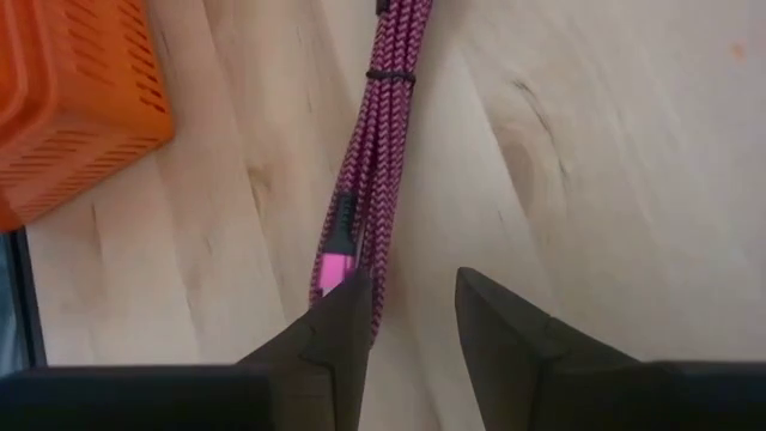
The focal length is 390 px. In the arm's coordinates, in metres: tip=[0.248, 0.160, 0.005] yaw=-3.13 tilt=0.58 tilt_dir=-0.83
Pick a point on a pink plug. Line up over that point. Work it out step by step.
Pink plug: pixel (338, 266)
Spot straight below the gripper: (431, 279)
Gap right in the picture ≈ -0.020 m
Gap up in the picture ≈ 0.005 m
Picture right, in the arm's axes = (cos(yaw), sin(yaw)) = (cos(-3.13), sin(-3.13)) = (-1.000, -0.012)
Picture up, in the arm's axes = (-sin(yaw), cos(yaw)) = (0.012, -1.000)
Move = gap right × picture right + gap up × picture up = -0.020 × (-1.000, -0.012) + 0.005 × (0.012, -1.000) = (0.020, -0.005) m
Goal = tip + move = (0.248, 0.160) + (0.020, -0.005) = (0.268, 0.155) m
Length of the move = √(0.020² + (-0.005)²) = 0.021 m
Lined up to begin with (within 0.02 m)? 0.021 ≥ 0.02, so no
